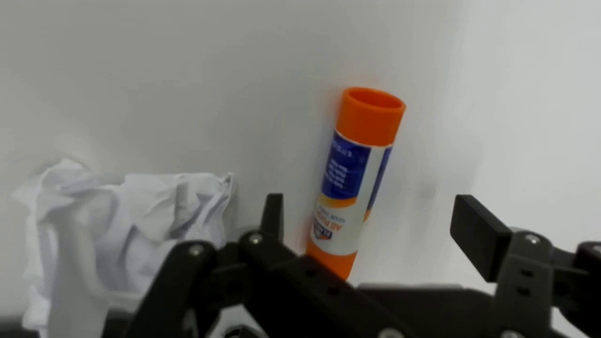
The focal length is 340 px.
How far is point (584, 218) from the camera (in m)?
0.208
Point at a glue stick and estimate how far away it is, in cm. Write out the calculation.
Position in the image: (354, 183)
Edges: (323, 173), (378, 190)
Span in pixels = sqrt((378 - 323)^2 + (190 - 173)^2) = 58 px
True span: about 2.5 cm
Distance = focal length * true span / span in pixels = 340 * 2.5 / 58 = 14.7 cm
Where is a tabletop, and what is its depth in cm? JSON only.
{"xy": [530, 103], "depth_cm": 16.7}
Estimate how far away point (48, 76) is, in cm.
13.7
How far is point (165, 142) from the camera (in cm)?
15.6
